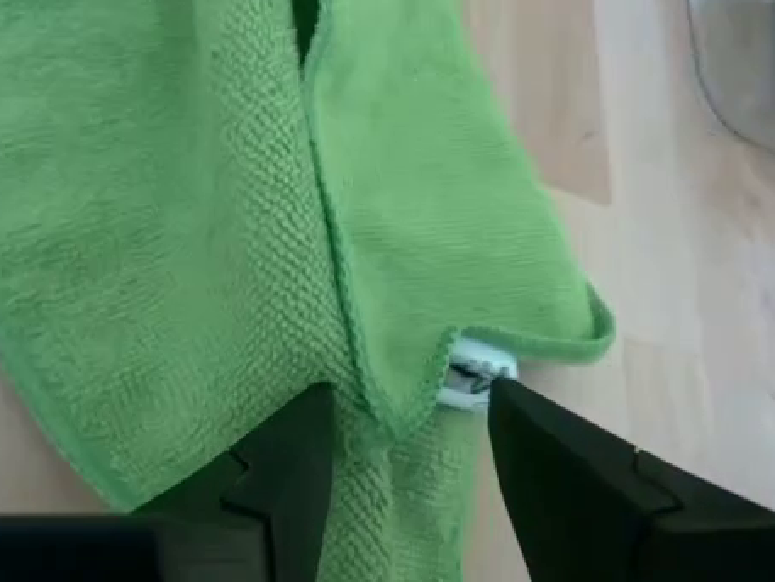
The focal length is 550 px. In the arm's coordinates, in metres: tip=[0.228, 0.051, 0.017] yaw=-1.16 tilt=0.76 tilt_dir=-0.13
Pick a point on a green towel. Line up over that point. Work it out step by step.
Green towel: pixel (228, 226)
Going straight down, the gripper lands at: (393, 404)
Error right in the picture ≈ -0.036 m
Error up in the picture ≈ 0.036 m
Picture right, in the arm's axes = (cos(yaw), sin(yaw)) = (cos(-1.16), sin(-1.16)) = (0.399, -0.917)
Picture up, in the arm's axes = (-sin(yaw), cos(yaw)) = (0.917, 0.399)
Move = error right · picture right + error up · picture up = -0.036 · (0.399, -0.917) + 0.036 · (0.917, 0.399) = (0.019, 0.047) m
New position = tip + move = (0.228, 0.051) + (0.019, 0.047) = (0.247, 0.098) m
Length of the move = √(0.019² + 0.047²) = 0.051 m
Lined up before the move (within 0.02 m)? 0.051 ≥ 0.02, so no
